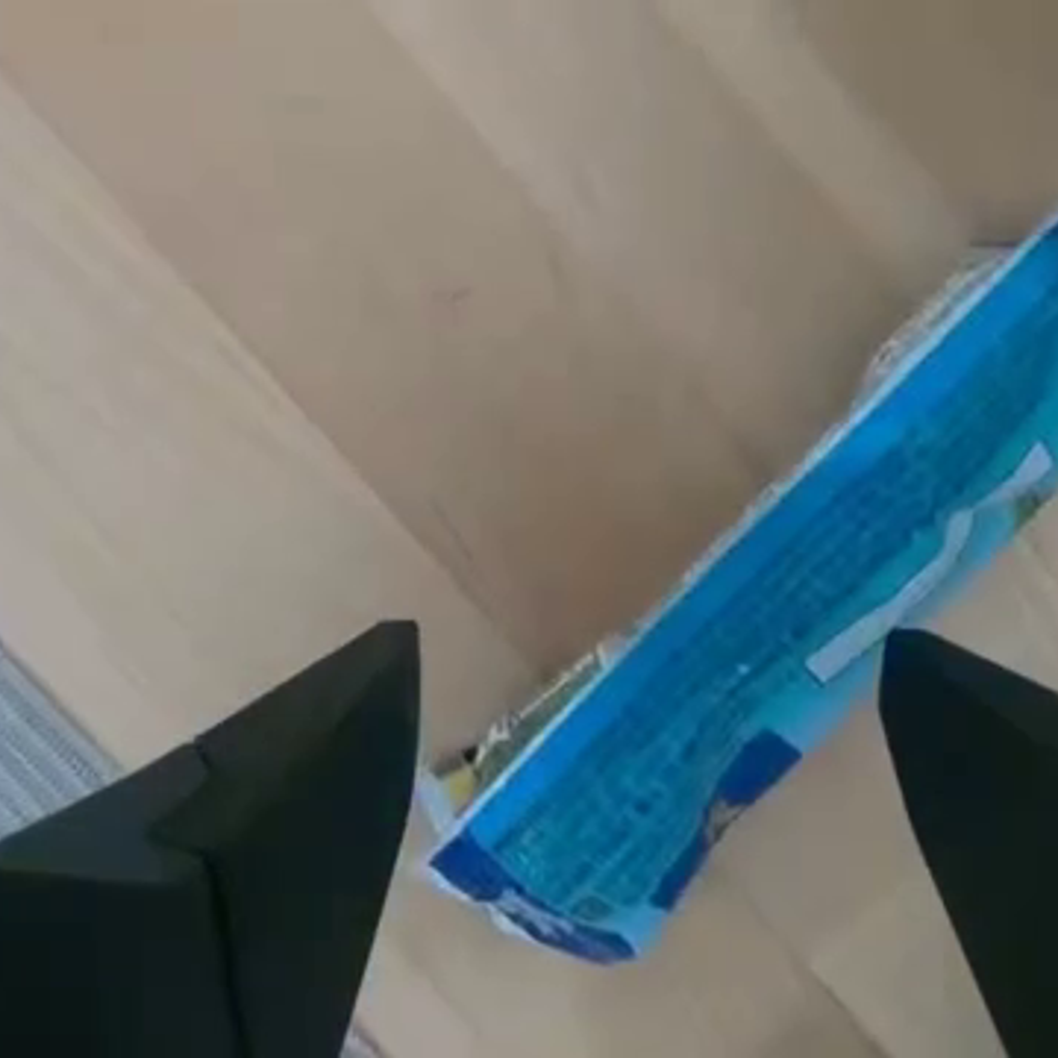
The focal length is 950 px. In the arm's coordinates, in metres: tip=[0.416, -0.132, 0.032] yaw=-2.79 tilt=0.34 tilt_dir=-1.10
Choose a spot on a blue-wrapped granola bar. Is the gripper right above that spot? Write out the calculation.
Blue-wrapped granola bar: at (833, 589)
Going straight down, the gripper lands at: (654, 683)
Error right in the picture: about 0.021 m
Error up in the picture: about 0.011 m
Picture right, in the arm's axes = (cos(yaw), sin(yaw)) = (cos(-2.79), sin(-2.79)) = (-0.939, -0.344)
Picture up, in the arm's axes = (-sin(yaw), cos(yaw)) = (0.344, -0.939)
Move = error right * picture right + error up * picture up = 0.021 * (-0.939, -0.344) + 0.011 * (0.344, -0.939) = (-0.016, -0.018) m
New position = tip + move = (0.416, -0.132) + (-0.016, -0.018) = (0.400, -0.150) m
Distance to move = sqrt((-0.016)^2 + (-0.018)^2) = 0.024 m
Lined up (within 0.02 m)? 0.024 >= 0.02, so no
